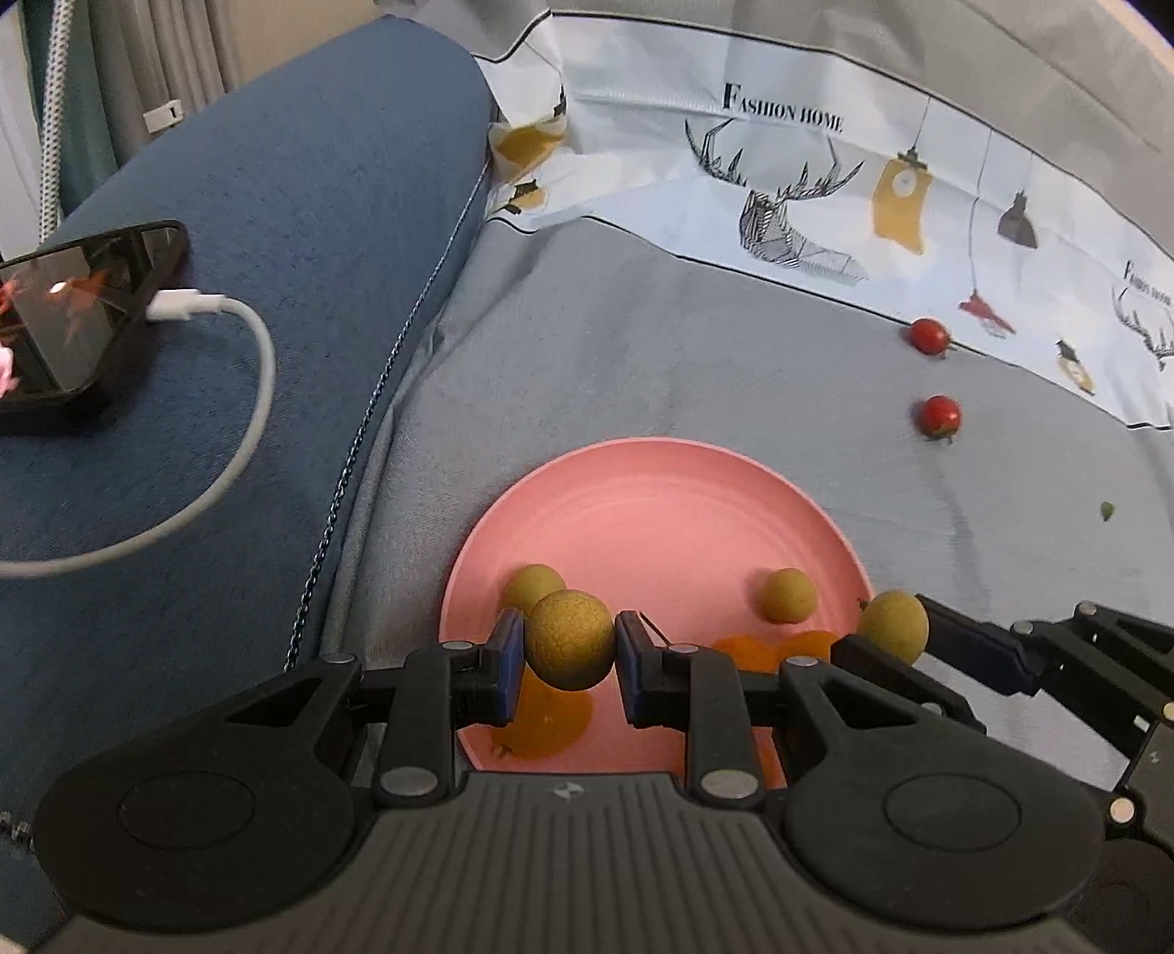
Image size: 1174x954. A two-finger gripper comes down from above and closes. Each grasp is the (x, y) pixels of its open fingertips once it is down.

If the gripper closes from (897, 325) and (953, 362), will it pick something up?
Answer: Yes

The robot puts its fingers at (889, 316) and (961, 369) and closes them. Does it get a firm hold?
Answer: Yes

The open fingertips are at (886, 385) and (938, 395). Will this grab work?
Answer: No

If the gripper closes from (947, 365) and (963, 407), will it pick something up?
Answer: No

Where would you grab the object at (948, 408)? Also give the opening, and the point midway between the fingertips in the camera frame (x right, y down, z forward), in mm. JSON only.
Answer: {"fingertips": [[914, 395], [963, 445]], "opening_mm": 52, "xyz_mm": [264, -51, 327]}

